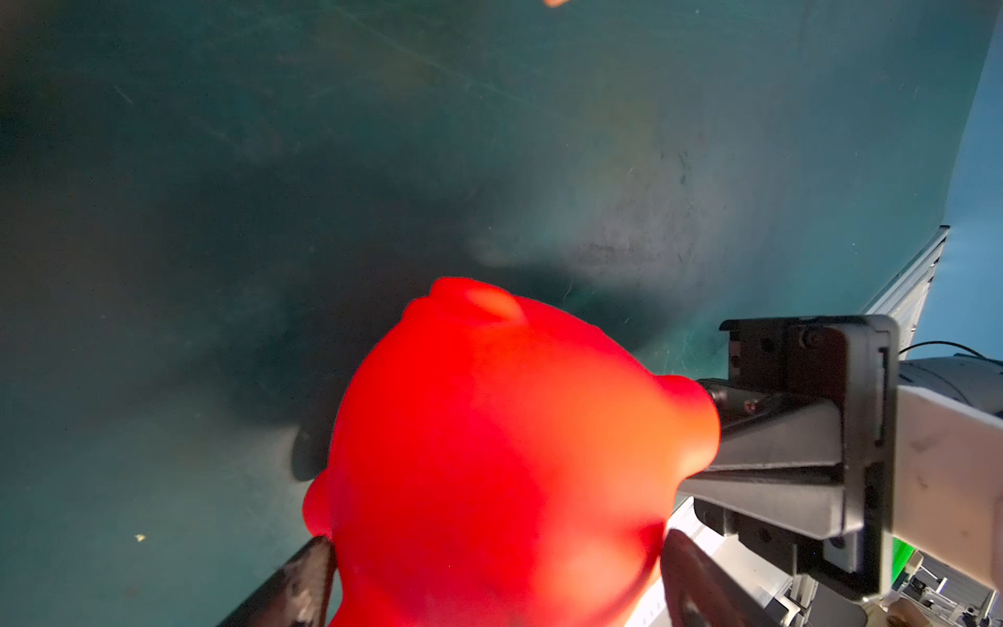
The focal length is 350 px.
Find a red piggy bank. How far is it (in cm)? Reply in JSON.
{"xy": [517, 451], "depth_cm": 8.3}
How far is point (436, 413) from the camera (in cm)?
8.6
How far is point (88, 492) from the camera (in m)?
0.108
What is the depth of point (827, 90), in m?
0.238
